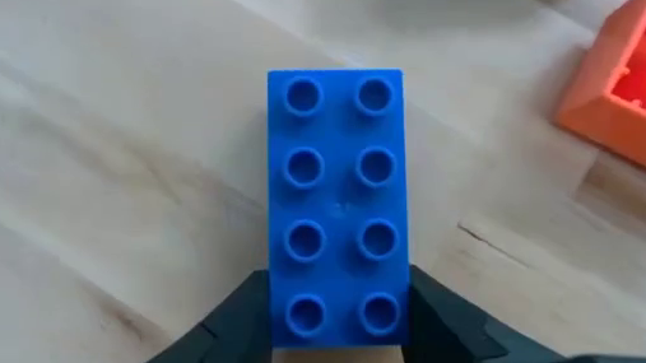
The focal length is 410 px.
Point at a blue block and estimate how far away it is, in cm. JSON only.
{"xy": [337, 140], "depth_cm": 9.3}
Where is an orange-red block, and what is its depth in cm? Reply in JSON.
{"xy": [624, 107], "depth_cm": 9.8}
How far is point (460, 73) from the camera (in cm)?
11.6
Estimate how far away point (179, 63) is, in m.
0.119
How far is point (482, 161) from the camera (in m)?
0.115
